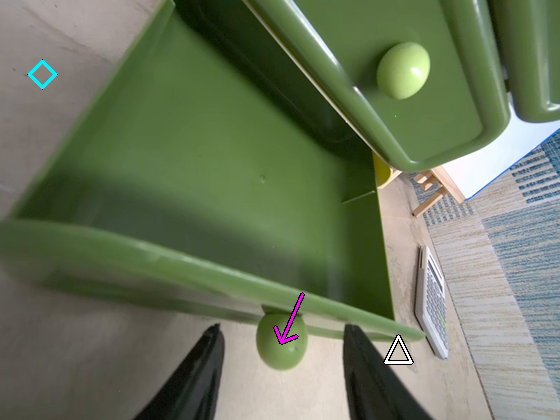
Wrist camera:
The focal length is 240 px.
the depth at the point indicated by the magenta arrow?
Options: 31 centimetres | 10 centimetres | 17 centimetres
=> 10 centimetres
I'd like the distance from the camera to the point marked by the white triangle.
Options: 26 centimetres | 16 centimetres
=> 26 centimetres
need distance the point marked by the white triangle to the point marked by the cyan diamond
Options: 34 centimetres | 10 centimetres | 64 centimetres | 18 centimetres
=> 34 centimetres
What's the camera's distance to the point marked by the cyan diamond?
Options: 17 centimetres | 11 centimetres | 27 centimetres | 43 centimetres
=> 11 centimetres
